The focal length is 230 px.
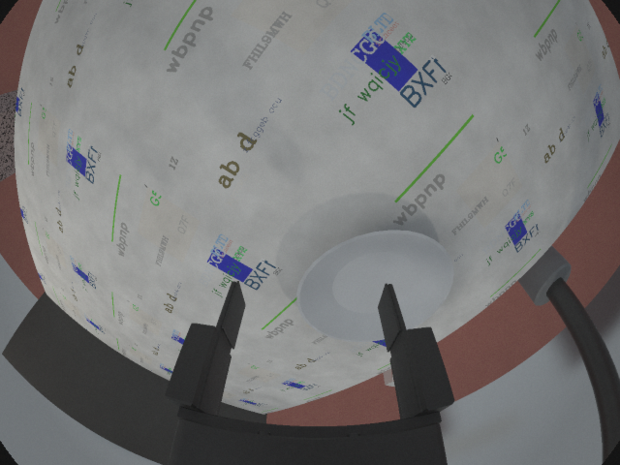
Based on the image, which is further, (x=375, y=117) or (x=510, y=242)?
(x=510, y=242)

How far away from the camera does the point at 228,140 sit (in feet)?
0.506

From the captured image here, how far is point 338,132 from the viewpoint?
5.91 inches

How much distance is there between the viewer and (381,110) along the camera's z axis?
140 millimetres

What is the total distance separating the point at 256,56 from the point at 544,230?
35.3 centimetres

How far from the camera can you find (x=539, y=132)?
5.02 inches

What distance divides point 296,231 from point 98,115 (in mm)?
224

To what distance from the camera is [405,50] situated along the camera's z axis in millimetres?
115

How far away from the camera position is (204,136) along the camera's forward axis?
0.497 feet

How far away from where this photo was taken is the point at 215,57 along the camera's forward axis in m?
0.120

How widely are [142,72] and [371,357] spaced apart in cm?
43.8

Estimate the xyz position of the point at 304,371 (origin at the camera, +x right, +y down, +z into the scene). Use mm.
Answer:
(-9, 233, 342)

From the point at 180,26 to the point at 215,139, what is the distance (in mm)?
99

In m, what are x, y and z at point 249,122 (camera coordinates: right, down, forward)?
(-0.043, -0.077, 0.147)

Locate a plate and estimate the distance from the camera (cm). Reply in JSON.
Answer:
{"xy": [360, 280], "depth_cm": 21.7}

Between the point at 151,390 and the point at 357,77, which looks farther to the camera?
the point at 151,390

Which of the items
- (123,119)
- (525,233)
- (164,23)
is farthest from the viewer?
(525,233)

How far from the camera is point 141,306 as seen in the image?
0.273 meters
